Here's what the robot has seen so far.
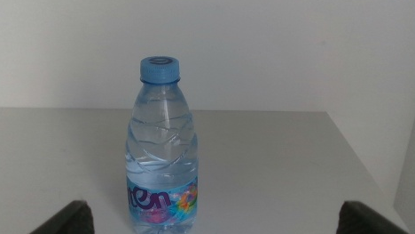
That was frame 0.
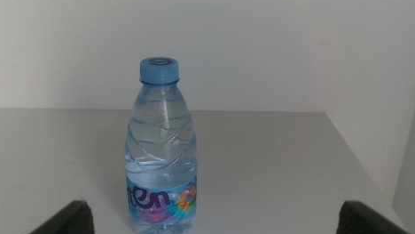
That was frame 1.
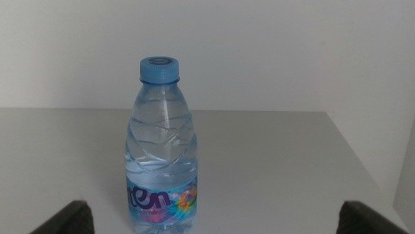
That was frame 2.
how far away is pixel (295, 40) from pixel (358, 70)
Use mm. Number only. 115
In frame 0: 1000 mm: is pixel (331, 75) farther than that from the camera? No
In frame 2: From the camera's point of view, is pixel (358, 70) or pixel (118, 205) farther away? pixel (358, 70)
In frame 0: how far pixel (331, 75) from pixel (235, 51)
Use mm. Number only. 158
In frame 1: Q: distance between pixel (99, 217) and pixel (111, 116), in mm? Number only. 255
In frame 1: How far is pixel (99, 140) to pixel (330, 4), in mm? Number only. 386
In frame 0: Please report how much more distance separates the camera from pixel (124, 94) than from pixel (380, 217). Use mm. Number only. 546
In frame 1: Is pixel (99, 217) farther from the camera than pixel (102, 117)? No
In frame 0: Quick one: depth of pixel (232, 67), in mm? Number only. 634
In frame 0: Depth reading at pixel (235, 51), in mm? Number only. 623
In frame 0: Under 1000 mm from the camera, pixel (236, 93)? Yes
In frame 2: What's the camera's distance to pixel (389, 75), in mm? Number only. 645
